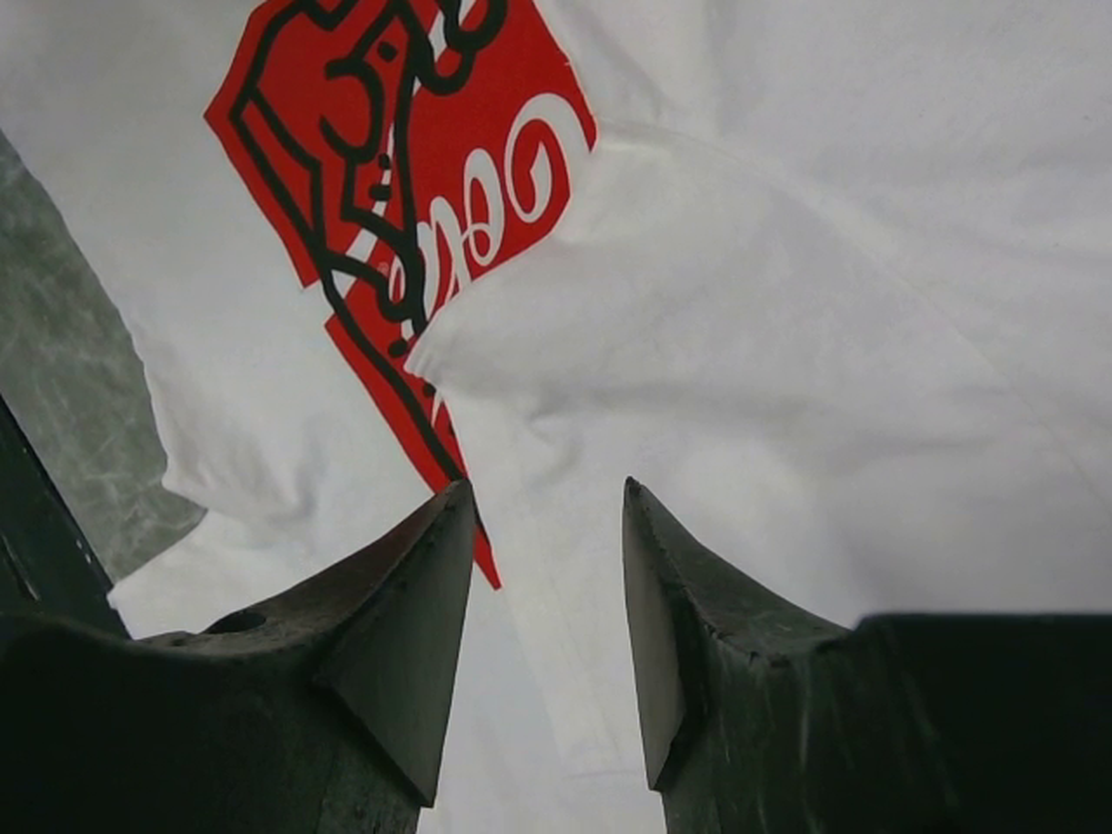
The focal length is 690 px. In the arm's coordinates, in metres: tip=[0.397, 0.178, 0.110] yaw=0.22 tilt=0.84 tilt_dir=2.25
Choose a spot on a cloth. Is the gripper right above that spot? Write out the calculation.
Cloth: at (812, 304)
Spot straight below the gripper: (673, 435)
Offset right in the picture ≈ 0.042 m
Offset up in the picture ≈ 0.042 m
Picture right, in the arm's axes = (cos(yaw), sin(yaw)) = (cos(0.22), sin(0.22)) = (0.976, 0.218)
Picture up, in the arm's axes = (-sin(yaw), cos(yaw)) = (-0.218, 0.976)
Move = offset right × picture right + offset up × picture up = 0.042 × (0.976, 0.218) + 0.042 × (-0.218, 0.976) = (0.032, 0.050) m
Target = tip + move = (0.397, 0.178) + (0.032, 0.050) = (0.429, 0.228) m
Length of the move = √(0.032² + 0.050²) = 0.059 m
Lined up (within 0.02 m)? 0.059 ≥ 0.02, so no
